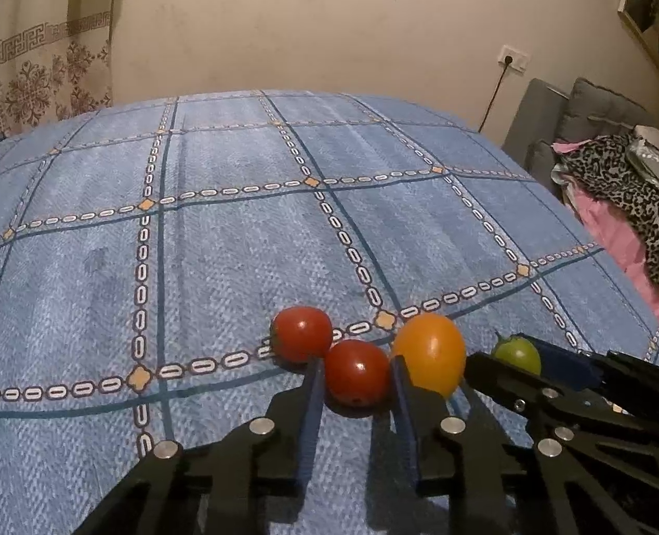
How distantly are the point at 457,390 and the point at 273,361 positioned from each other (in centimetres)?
9.1

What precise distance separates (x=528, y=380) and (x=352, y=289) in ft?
0.34

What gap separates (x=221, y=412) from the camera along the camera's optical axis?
117mm

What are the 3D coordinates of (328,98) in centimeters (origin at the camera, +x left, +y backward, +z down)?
(0.5, -42.4, -24.7)

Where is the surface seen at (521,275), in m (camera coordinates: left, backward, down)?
(-0.142, -0.208, 0.004)

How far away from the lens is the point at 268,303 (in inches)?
6.33

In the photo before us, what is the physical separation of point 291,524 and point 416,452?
0.07 meters

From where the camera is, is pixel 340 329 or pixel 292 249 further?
pixel 292 249

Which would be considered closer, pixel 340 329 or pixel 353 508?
pixel 353 508

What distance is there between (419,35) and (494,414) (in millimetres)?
1224

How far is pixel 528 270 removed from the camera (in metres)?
0.21

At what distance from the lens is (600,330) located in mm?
177

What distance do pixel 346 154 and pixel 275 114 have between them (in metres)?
0.13

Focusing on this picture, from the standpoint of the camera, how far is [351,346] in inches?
4.92

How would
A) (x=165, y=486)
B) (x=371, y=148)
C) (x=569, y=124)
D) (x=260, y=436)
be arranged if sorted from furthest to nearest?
1. (x=569, y=124)
2. (x=371, y=148)
3. (x=260, y=436)
4. (x=165, y=486)

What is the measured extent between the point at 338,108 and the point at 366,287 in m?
0.30

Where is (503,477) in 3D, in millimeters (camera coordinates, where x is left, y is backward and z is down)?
(-40, -55, 49)

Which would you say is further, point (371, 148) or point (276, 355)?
point (371, 148)

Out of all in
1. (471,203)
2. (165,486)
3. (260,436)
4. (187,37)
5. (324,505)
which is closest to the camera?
(165,486)

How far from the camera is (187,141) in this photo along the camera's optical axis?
26.7cm

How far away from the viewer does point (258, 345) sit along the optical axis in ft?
0.47

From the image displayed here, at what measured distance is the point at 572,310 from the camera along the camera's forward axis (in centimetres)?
18.8

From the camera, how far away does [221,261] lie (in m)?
0.17
